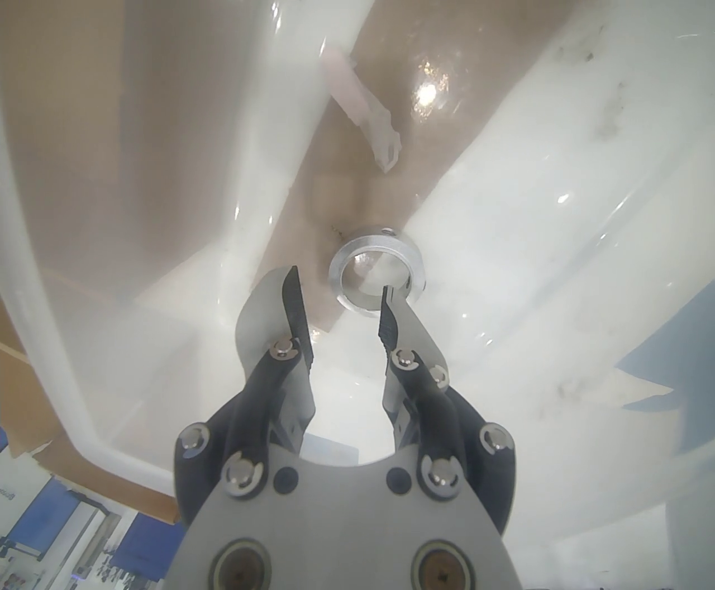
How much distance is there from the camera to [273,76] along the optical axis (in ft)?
0.358

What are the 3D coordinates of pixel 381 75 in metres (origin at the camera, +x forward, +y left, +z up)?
(0.104, -0.014, 0.088)

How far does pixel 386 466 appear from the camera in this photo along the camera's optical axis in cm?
6.2

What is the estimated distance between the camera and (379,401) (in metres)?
0.213

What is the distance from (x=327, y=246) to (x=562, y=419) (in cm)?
22.8

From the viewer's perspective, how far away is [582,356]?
15.9cm

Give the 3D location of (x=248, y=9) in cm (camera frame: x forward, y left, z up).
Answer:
(9.3, 3.7, 10.8)

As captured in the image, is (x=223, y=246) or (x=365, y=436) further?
(x=365, y=436)

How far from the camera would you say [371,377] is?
0.201 m

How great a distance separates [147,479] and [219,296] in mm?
106

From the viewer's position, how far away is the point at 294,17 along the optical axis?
0.097 m

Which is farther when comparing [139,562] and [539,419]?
[139,562]

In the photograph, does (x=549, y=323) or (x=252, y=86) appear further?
(x=549, y=323)

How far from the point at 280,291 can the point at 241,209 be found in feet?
0.210

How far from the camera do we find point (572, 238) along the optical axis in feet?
0.416

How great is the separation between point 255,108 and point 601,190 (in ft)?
0.526

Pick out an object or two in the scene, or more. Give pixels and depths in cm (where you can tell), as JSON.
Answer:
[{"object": "metal ring", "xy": [379, 237]}, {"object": "clear tray", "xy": [532, 224]}, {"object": "plastic bin", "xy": [558, 168], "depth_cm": 11.2}, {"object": "plain brown cardboard sheet", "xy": [446, 33], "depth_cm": 9.3}]

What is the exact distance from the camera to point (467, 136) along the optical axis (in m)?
0.111
